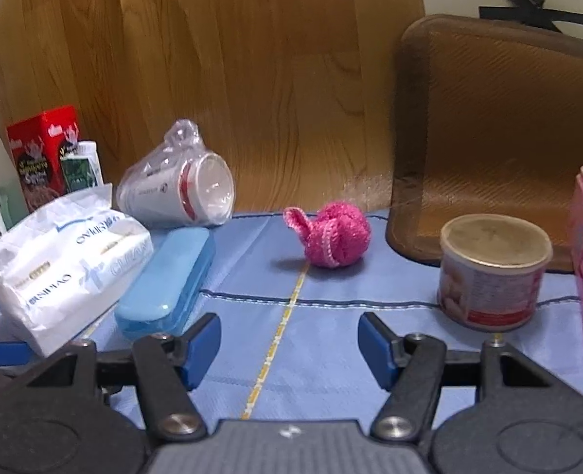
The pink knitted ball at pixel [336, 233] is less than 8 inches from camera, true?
Nope
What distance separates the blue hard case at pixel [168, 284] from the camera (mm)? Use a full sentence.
In camera coordinates, the blue hard case at pixel [168, 284] has a depth of 264 millimeters.
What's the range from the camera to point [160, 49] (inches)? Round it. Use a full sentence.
From the viewpoint of this photo, point [160, 49] is 17 inches away.
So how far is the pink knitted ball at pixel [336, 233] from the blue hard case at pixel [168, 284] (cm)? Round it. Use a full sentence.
The 3D distance between the pink knitted ball at pixel [336, 233] and the blue hard case at pixel [168, 284] comes to 14 centimeters.
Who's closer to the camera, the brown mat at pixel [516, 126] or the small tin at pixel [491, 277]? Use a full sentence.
Between the brown mat at pixel [516, 126] and the small tin at pixel [491, 277], the one more in the foreground is the small tin.
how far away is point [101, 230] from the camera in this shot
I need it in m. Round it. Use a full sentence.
In this image, the depth of point [101, 230] is roughly 0.31 meters.
